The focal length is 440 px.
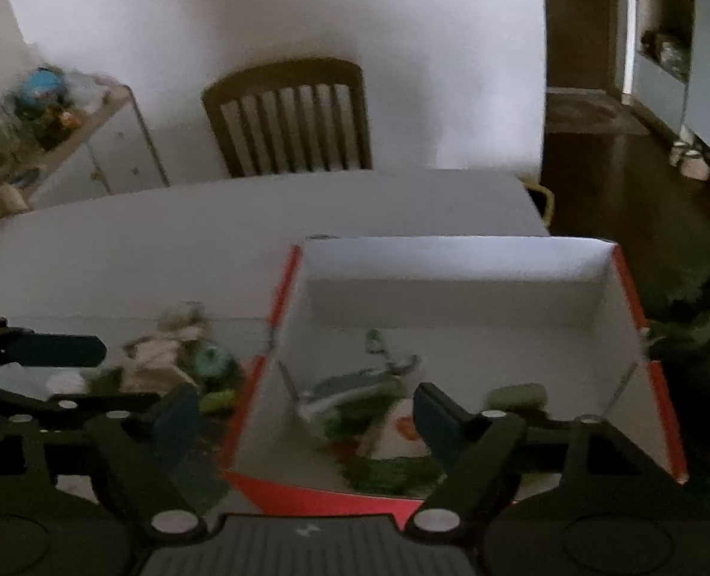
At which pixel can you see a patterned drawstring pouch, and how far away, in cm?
(395,439), 28.6 cm

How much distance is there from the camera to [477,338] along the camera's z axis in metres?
0.394

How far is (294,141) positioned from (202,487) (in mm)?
1017

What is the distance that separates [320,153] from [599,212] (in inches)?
47.01

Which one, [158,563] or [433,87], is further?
[433,87]

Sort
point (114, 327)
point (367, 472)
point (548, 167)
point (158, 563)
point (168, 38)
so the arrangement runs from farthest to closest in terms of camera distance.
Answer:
point (548, 167), point (168, 38), point (114, 327), point (367, 472), point (158, 563)

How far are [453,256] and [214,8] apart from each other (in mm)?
1010

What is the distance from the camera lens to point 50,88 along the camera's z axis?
36.85 inches

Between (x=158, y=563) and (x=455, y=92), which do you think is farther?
(x=455, y=92)

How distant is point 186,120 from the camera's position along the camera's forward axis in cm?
114.1

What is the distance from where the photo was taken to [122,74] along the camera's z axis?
1025 millimetres

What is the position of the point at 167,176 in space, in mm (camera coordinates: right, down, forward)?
(-570, -346, 1249)

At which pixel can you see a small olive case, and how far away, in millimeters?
(516, 395), 319 millimeters

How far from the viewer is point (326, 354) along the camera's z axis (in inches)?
15.88

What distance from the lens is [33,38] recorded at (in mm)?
902

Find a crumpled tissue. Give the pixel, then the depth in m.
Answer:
(168, 349), 0.385 m

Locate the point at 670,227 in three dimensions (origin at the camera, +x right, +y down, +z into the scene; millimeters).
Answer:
(1325, -246, 1502)

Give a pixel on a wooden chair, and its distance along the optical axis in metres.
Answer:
(289, 116), 1.120 metres

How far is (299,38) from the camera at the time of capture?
1014 millimetres

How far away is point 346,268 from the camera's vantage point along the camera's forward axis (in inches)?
15.25

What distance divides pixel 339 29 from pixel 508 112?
521mm
